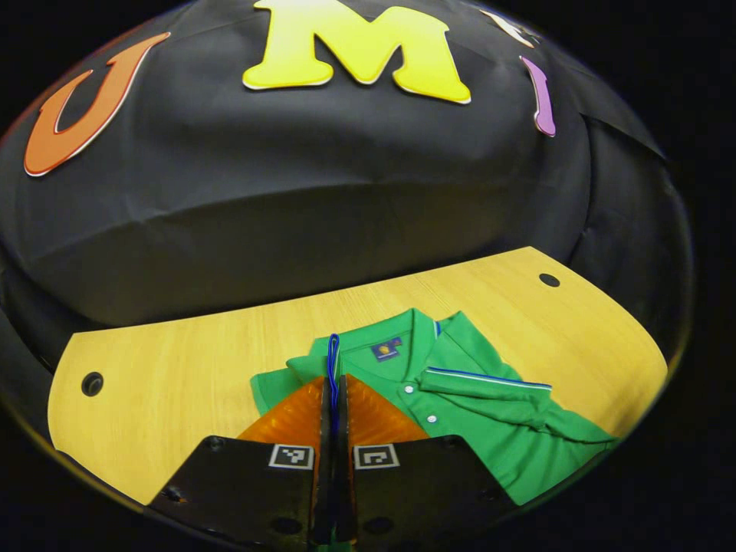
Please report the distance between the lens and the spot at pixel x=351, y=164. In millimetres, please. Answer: The spot at pixel x=351, y=164 sits about 274 mm away.
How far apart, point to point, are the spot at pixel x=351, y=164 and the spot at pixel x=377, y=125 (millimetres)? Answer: My estimate is 72 mm.
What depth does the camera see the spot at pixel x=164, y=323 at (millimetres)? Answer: Around 269 mm.
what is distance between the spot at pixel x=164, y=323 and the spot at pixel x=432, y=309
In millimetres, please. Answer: Looks like 400 mm.
